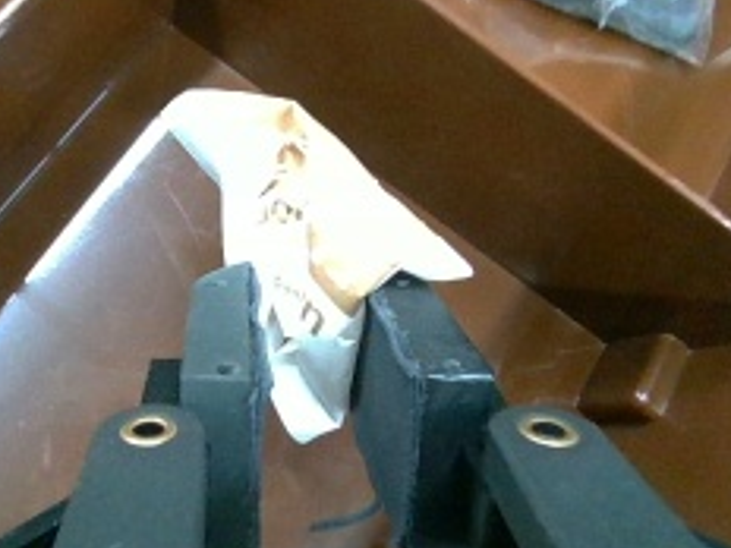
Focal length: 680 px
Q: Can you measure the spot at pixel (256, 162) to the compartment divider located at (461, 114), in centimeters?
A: The segment joining the spot at pixel (256, 162) and the compartment divider located at (461, 114) has a length of 3.7 centimeters.
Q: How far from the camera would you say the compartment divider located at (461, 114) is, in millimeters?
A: The distance between the lens and the compartment divider located at (461, 114) is 119 millimeters.
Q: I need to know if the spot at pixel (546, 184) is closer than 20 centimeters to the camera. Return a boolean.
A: true
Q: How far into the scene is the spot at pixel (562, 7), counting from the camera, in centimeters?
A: From the lens, the spot at pixel (562, 7) is about 16.7 centimeters away.
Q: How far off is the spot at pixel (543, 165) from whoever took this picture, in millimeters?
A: The camera sees the spot at pixel (543, 165) at a depth of 119 millimeters.
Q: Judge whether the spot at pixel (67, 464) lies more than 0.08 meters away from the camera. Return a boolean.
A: true
